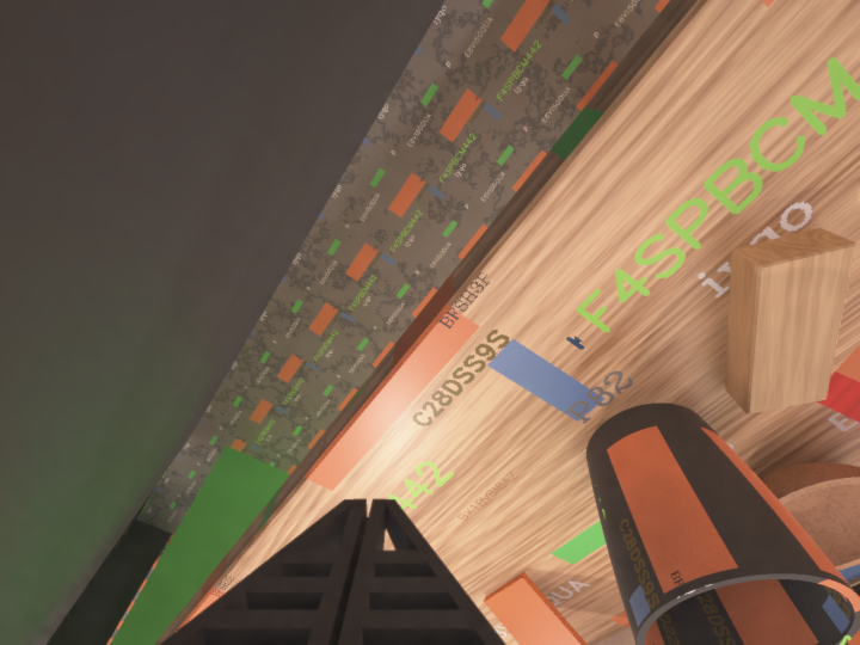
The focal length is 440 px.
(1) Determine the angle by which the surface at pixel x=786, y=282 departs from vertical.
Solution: 90°.
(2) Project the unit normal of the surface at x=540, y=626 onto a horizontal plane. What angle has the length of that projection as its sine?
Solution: 30°.
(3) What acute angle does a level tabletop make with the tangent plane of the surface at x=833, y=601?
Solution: 90°.
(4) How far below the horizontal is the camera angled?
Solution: 60°.
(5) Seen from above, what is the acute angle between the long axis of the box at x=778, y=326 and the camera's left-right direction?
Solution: 73°.
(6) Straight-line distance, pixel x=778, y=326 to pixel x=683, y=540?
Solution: 0.091m.
